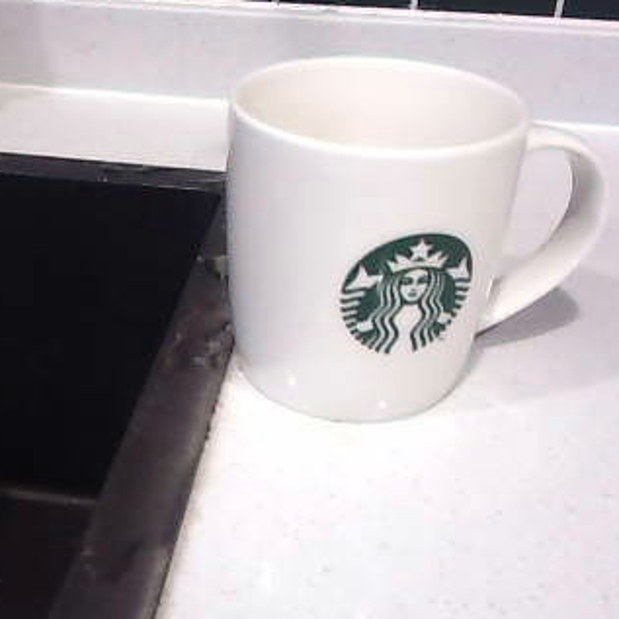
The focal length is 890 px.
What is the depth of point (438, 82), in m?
0.285
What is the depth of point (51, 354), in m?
0.471
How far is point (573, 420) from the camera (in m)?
0.283
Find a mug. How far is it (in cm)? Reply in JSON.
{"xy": [371, 165], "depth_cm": 22.7}
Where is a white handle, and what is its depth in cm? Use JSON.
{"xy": [571, 241], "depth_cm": 29.9}
